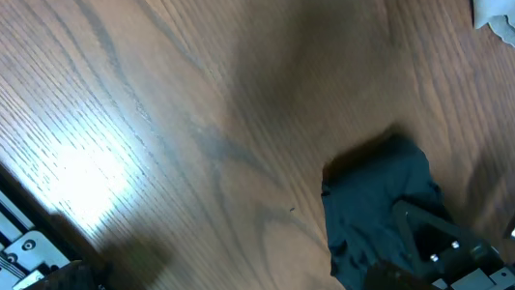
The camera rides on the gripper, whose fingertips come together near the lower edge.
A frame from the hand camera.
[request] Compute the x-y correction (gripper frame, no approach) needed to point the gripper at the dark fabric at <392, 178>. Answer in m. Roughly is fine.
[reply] right by 0.17 m / down by 0.08 m
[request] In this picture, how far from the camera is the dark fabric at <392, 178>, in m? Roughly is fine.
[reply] 0.32 m
